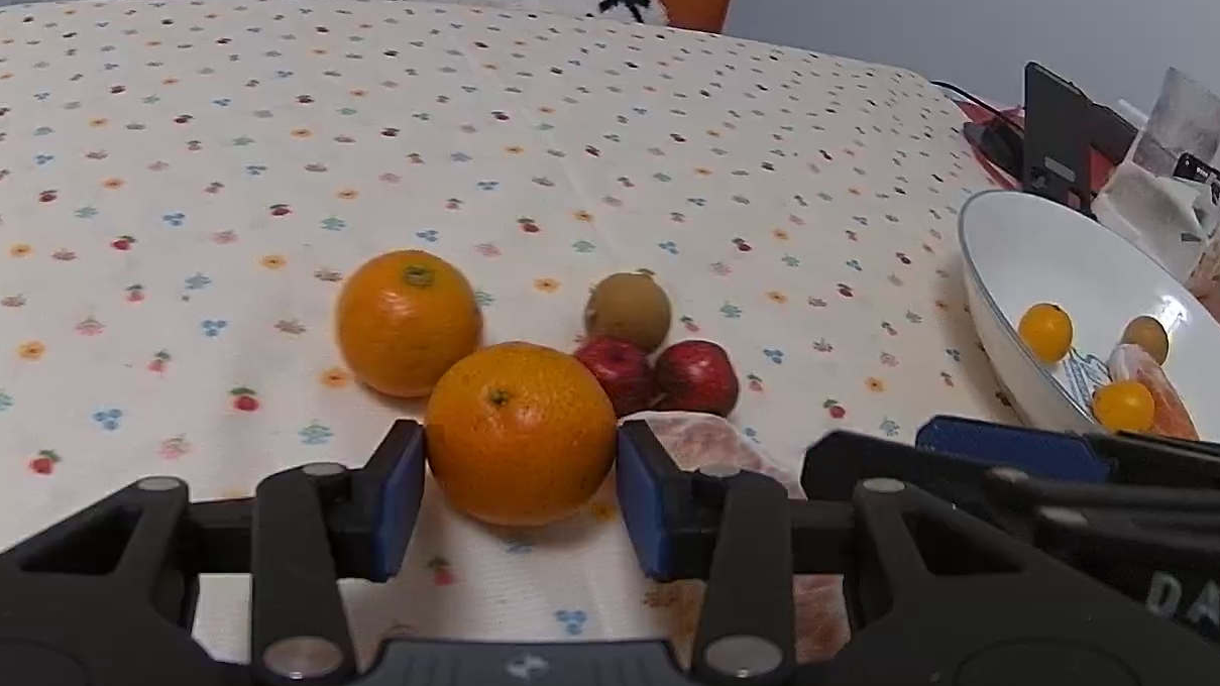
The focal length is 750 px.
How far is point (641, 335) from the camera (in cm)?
21.2
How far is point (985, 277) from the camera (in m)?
0.275
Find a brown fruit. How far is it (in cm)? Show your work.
Location: (630, 307)
Endpoints: (588, 298), (670, 319)
Size in pixels = √((670 - 588)² + (319 - 298)²) = 85 px
True size ≈ 2.4 cm
Distance = focal length × true size / size in pixels = 750 × 2.4 / 85 = 21.2 cm
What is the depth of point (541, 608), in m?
0.154
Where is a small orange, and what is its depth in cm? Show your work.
Location: (406, 316)
Endpoints: (351, 371), (457, 270)
Size in pixels = √((457 - 351)² + (371 - 270)²) = 146 px
True size ≈ 3.7 cm
Distance = focal length × true size / size in pixels = 750 × 3.7 / 146 = 19.0 cm
